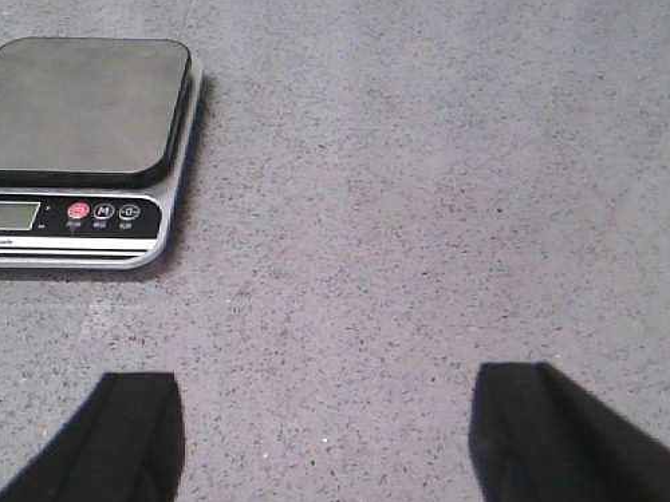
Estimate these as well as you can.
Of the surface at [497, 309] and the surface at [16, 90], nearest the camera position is the surface at [497, 309].
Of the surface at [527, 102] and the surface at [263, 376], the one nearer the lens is the surface at [263, 376].
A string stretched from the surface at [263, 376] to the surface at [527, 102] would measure 29.7 centimetres.
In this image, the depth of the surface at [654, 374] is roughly 34.5 centimetres.
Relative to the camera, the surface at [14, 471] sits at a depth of 30.0 centimetres.
